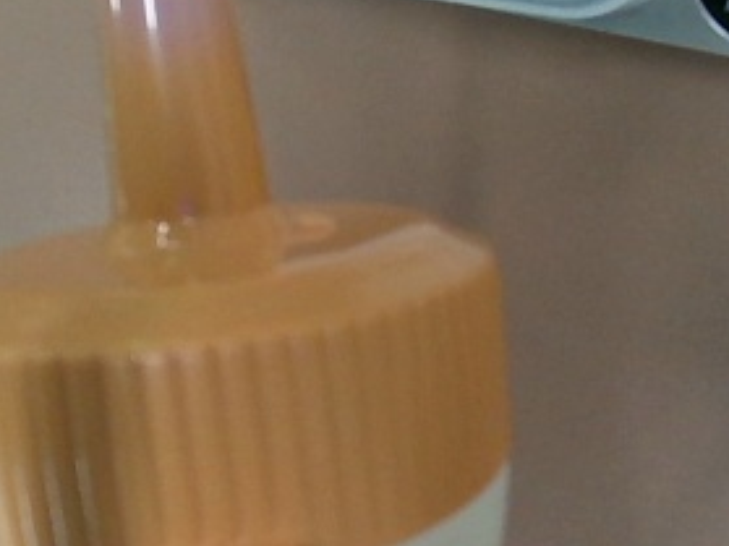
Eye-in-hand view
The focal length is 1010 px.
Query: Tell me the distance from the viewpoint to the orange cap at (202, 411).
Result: 3.4 inches
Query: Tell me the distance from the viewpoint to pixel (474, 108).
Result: 11.0 inches
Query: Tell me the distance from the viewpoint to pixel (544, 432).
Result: 12.0 inches
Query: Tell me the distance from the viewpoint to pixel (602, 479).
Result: 11.8 inches
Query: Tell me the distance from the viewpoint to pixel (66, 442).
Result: 3.3 inches
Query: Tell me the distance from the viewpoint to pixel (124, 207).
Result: 9.8 inches
